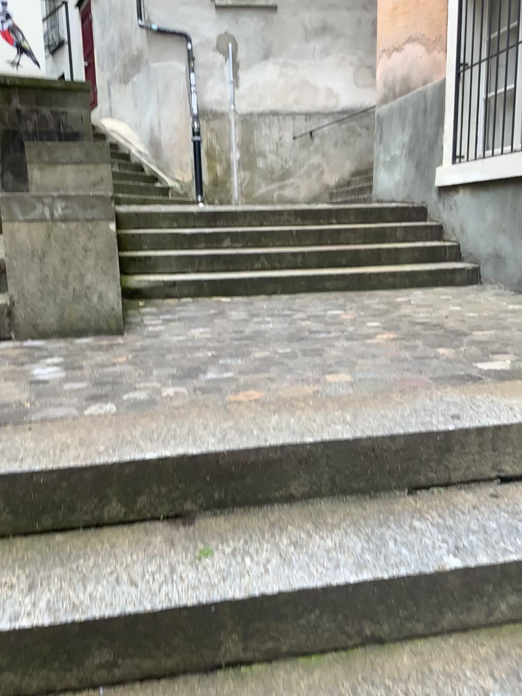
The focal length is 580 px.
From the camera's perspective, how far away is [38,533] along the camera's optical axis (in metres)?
1.38

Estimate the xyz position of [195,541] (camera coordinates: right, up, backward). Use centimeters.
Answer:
(-15, -47, -135)

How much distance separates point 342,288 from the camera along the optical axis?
14.1ft

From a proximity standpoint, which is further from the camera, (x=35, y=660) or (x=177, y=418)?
(x=177, y=418)

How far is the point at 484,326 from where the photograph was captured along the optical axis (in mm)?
2934

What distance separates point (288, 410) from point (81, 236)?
149 centimetres

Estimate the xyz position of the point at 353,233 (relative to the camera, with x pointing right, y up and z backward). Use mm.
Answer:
(799, 910, -4965)

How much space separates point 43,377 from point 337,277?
2.76m

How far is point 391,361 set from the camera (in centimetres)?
228

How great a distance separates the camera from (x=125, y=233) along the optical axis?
4.68m

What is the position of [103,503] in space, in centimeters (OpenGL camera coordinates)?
(-37, -38, -137)

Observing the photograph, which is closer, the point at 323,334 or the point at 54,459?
the point at 54,459

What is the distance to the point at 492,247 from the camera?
4305mm

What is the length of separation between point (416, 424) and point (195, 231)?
3542 mm

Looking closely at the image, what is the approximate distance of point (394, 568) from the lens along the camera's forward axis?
48.5 inches

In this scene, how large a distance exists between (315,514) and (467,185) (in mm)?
3685

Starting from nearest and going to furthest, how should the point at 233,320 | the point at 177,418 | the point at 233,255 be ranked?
the point at 177,418, the point at 233,320, the point at 233,255

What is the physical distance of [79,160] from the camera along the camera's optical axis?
3637mm

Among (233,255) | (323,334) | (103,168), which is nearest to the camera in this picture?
(323,334)

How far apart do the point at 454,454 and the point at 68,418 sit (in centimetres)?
108

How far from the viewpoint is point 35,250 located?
104 inches

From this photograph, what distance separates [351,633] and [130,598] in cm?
46
